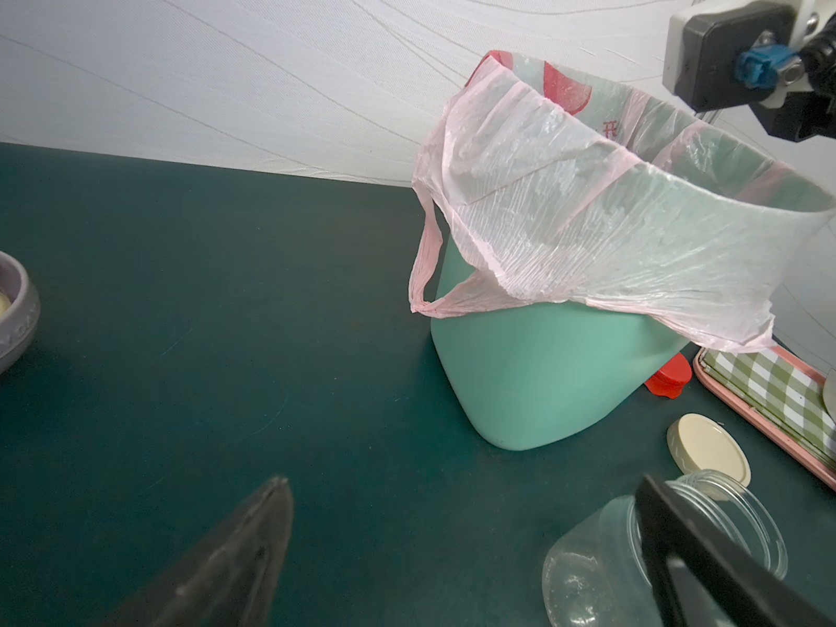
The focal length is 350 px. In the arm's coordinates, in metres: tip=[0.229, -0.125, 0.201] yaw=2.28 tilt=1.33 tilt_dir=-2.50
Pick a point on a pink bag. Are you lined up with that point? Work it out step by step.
Pink bag: at (563, 228)
Where the gripper would land if it went straight down: below the image
Gap right in the image ≈ 0.047 m
Gap up in the image ≈ 0.121 m
Image right, in the arm's axes = (cos(yaw), sin(yaw)) = (cos(2.28), sin(2.28)) = (-0.651, 0.759)
Image up, in the arm's axes = (-sin(yaw), cos(yaw)) = (-0.759, -0.651)
Move = gap right × image right + gap up × image up = 0.047 × (-0.651, 0.759) + 0.121 × (-0.759, -0.651) = (-0.122, -0.043) m
Target = tip + move = (0.229, -0.125) + (-0.122, -0.043) = (0.107, -0.168) m
Distance to move = √((-0.122)² + (-0.043)²) = 0.129 m
Lined up (within 0.02 m)? 0.129 ≥ 0.02, so no
